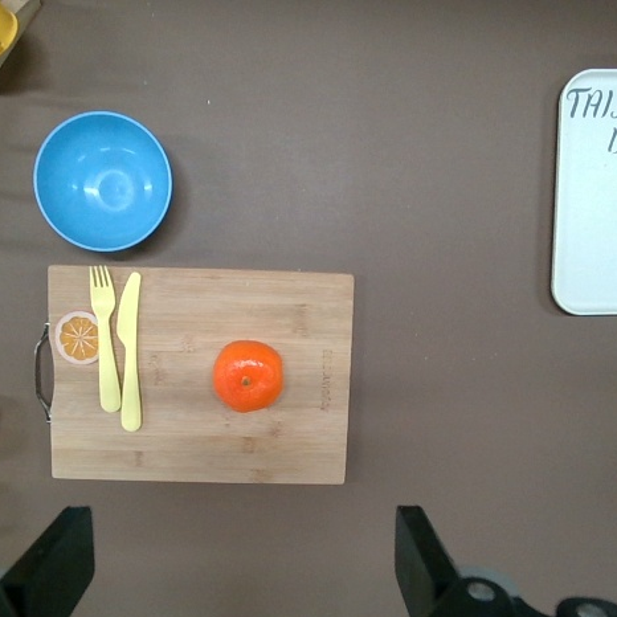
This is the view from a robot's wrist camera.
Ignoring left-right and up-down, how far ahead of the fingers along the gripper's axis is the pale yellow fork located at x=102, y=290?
That'd be 15 inches.
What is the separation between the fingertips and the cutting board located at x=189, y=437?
Close to 17 inches.
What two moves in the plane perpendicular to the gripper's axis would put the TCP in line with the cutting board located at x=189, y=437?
The sideways and vertical offset from the gripper's axis to the cutting board located at x=189, y=437 is 4 inches left and 4 inches down.
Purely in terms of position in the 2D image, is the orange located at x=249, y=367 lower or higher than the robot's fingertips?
In the 2D image, the orange located at x=249, y=367 appears higher than the robot's fingertips.
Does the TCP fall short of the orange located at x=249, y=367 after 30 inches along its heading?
No
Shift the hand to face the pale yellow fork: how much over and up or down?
Needs 7 inches left and 2 inches up to point at the pale yellow fork.
